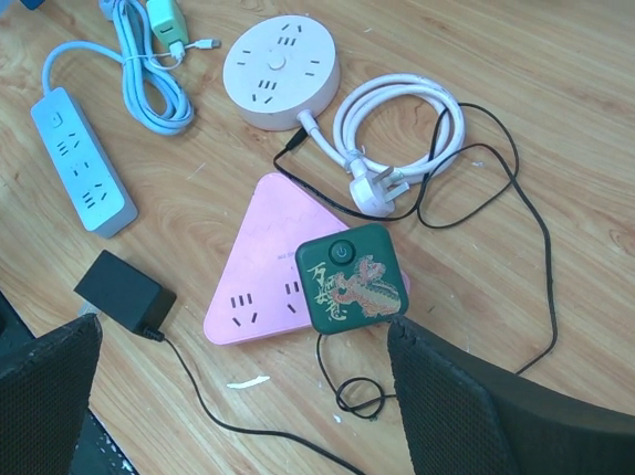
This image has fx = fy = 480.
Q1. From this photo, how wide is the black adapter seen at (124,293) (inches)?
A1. Around 1.7 in, I'd say.

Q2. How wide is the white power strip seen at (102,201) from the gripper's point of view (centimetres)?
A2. Close to 4.8 cm.

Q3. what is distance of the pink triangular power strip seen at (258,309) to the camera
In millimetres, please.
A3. Roughly 345 mm from the viewpoint.

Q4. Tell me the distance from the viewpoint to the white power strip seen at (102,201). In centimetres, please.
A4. Maybe 42.3 cm.

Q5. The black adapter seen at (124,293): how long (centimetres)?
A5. close to 7.8 cm

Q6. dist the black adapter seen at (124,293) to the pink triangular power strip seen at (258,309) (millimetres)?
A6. That's roughly 115 mm.

